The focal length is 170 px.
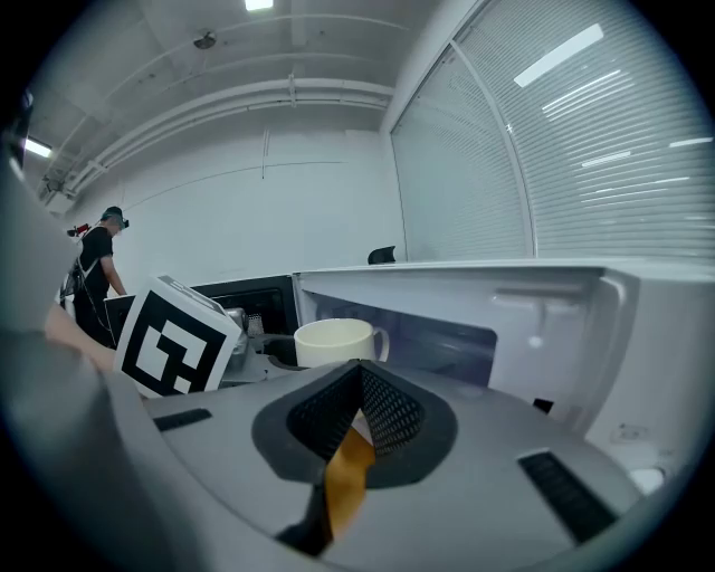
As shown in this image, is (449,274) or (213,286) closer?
(449,274)

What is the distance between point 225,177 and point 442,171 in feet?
7.41

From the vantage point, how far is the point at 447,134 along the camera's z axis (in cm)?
83.6

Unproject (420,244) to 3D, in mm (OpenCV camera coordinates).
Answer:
(539, -334, 1436)

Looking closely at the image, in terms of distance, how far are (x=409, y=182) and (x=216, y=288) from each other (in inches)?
66.53

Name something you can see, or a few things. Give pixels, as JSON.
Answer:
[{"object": "person", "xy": [97, 273]}]

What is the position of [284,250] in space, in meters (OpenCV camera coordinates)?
(-0.805, -0.328, 1.695)

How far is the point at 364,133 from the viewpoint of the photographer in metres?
1.78

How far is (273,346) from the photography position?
6.93 inches

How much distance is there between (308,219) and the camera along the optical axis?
1725mm

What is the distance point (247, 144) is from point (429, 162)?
2096 mm

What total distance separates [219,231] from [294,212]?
0.89m

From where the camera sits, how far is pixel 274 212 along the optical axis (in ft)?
5.40

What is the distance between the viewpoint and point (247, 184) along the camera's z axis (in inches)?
61.15

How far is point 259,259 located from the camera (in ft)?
5.39

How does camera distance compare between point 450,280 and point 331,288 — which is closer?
point 450,280

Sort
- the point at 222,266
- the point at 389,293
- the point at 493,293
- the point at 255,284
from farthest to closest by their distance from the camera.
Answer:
the point at 222,266 > the point at 255,284 > the point at 389,293 > the point at 493,293

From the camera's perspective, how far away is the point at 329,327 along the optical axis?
0.20m
